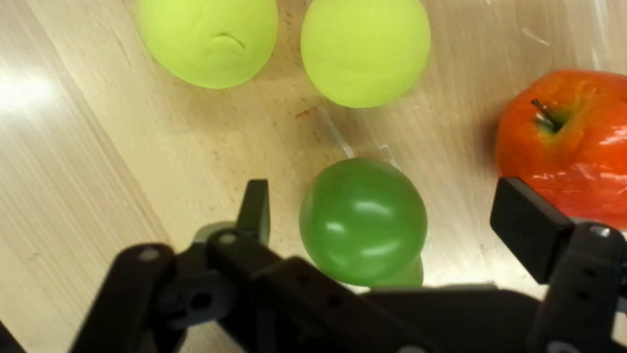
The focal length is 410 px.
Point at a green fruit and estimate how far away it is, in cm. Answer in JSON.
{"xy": [363, 210], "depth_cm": 20.0}
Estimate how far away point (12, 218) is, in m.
0.244
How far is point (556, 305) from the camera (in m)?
0.079
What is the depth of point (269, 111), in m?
0.240
